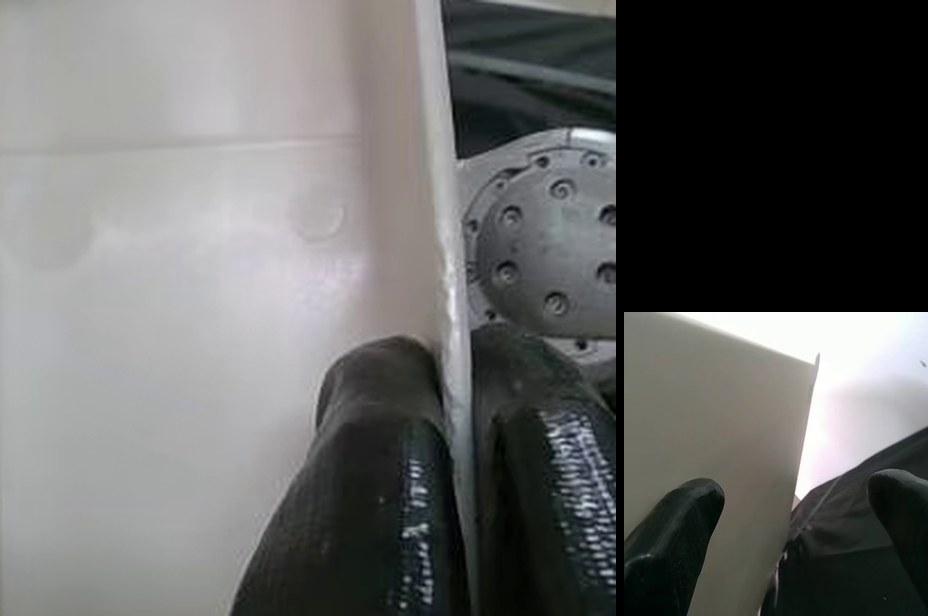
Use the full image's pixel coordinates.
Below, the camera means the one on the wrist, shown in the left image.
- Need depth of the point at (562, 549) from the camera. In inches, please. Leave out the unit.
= 2.4
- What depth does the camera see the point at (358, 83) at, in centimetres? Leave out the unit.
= 16.3
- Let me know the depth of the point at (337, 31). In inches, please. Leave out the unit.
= 6.7
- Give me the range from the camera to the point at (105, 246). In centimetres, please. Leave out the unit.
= 15.3
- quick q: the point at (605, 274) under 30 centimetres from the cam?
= yep
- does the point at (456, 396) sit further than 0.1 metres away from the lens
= nope
